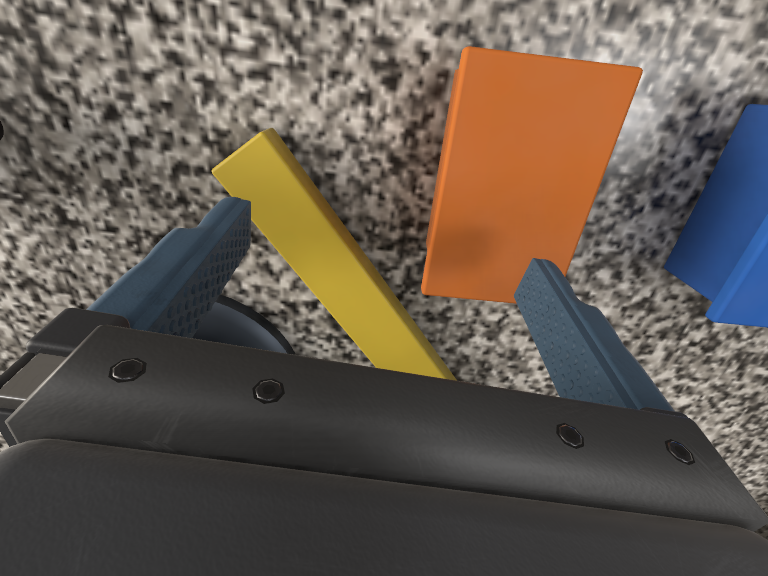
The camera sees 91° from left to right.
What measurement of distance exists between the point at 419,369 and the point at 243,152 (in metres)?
0.178

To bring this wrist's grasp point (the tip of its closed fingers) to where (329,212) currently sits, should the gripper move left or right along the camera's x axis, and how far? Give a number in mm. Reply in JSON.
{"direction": "left", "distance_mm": 36}

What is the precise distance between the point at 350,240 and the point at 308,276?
0.113ft

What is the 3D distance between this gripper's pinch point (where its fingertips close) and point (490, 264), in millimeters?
63

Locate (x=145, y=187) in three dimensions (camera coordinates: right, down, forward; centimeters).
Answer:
(-14.6, -6.1, 23.1)

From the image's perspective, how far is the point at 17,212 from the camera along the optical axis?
240mm

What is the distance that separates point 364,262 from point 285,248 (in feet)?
0.160

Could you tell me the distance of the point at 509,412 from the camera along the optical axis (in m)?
0.065

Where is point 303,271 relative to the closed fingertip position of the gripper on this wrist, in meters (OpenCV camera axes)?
(-0.053, 0.004, 0.081)

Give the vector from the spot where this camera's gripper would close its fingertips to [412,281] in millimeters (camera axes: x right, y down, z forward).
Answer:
(16, 10, 109)

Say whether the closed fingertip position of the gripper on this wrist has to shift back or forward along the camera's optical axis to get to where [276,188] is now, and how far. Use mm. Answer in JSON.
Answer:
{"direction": "forward", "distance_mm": 57}

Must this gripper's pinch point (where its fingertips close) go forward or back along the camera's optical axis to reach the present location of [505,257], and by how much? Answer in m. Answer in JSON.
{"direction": "forward", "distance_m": 0.036}

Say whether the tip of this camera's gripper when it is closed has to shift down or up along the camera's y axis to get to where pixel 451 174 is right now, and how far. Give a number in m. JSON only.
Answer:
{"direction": "up", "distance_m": 0.036}

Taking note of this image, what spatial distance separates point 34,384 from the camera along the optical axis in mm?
62

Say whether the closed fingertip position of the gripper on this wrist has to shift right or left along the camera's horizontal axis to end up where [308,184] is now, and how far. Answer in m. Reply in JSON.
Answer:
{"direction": "left", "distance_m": 0.047}

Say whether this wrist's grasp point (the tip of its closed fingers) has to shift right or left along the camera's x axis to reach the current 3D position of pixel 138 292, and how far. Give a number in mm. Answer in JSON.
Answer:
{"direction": "left", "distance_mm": 60}

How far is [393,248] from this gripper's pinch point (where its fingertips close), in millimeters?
98

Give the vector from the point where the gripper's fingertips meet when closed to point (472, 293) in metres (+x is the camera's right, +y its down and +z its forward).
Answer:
(0.043, 0.018, 0.046)

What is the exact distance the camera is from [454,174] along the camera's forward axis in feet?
0.554

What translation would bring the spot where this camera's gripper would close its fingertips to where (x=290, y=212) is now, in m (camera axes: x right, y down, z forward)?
(-0.056, -0.028, 0.063)
